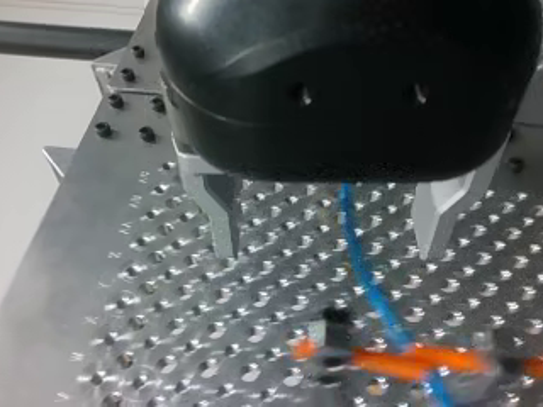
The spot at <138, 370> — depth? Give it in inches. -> Looks like 9.7 inches.
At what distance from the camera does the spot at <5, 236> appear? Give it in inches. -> 12.9 inches, roughly.
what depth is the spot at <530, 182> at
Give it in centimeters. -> It's 32.2 centimeters away.
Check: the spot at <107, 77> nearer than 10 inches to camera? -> no
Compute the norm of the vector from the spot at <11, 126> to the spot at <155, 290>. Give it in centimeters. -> 21.7 centimeters or so.
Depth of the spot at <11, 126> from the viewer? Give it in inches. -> Depth: 16.0 inches.
